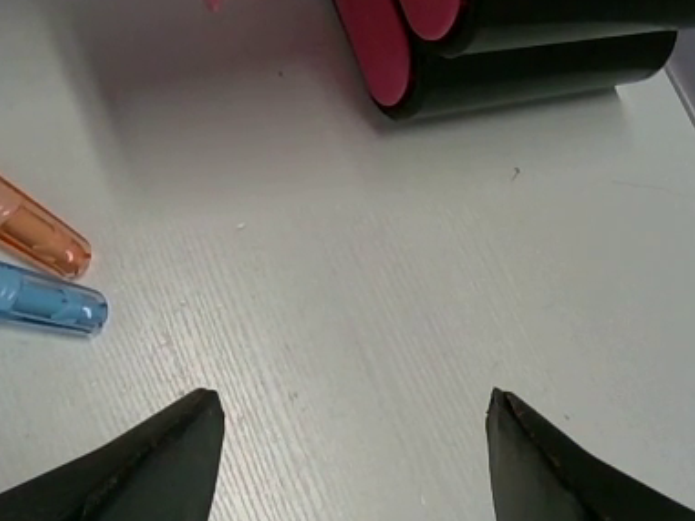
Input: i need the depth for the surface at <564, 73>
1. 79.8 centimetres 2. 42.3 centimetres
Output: 2
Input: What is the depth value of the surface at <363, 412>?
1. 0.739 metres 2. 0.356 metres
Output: 2
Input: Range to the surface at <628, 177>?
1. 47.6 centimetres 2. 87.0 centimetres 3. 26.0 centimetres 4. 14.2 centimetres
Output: 1
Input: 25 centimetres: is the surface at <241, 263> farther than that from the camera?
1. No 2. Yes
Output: 2
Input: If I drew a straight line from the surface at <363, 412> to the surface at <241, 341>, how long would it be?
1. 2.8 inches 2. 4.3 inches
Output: 1
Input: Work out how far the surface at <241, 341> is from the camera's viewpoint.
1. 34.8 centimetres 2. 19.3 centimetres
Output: 1
